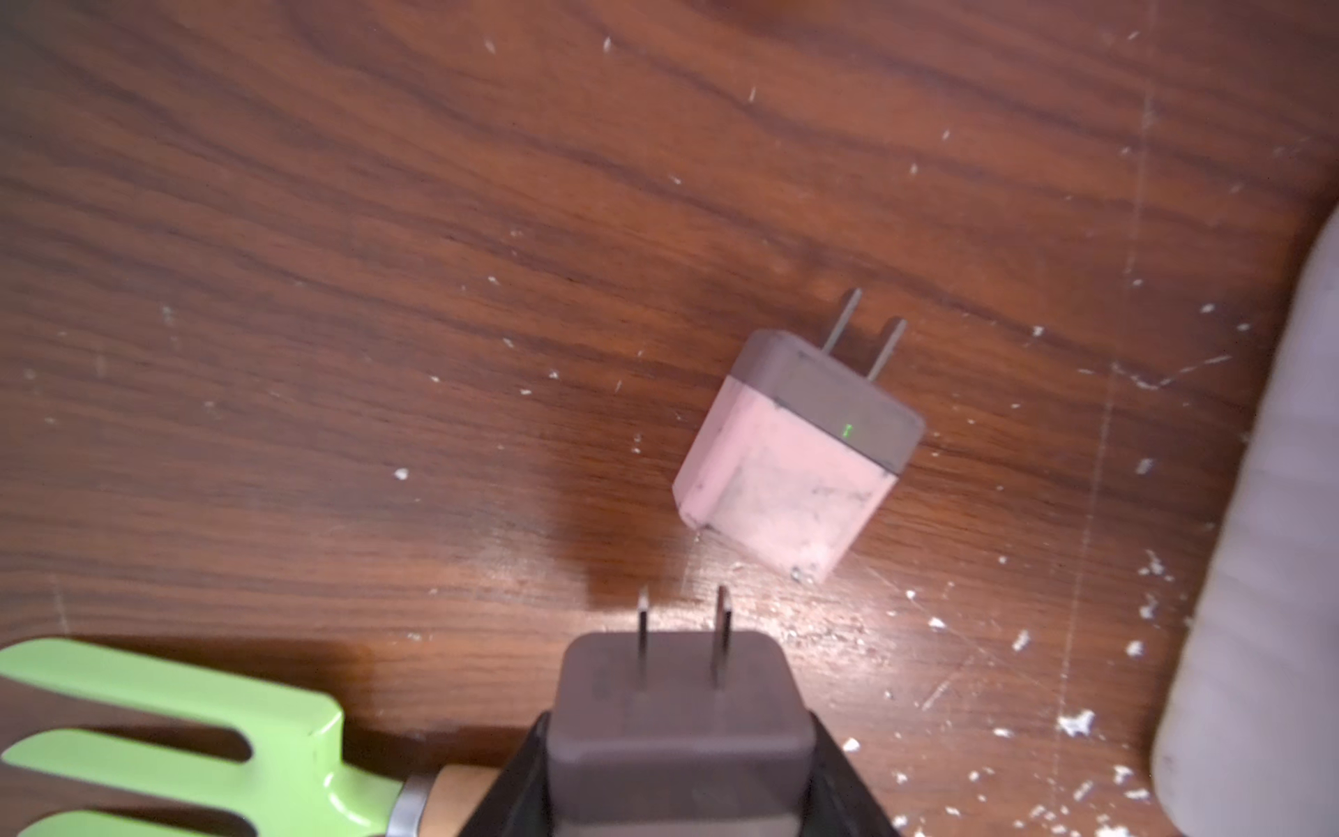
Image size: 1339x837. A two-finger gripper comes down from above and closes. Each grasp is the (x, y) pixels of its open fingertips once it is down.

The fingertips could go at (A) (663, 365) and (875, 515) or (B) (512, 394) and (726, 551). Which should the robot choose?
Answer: A

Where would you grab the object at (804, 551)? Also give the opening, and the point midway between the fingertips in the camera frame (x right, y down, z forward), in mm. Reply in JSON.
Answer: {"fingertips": [[652, 389], [883, 506]], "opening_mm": 70, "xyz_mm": [27, 2, 121]}

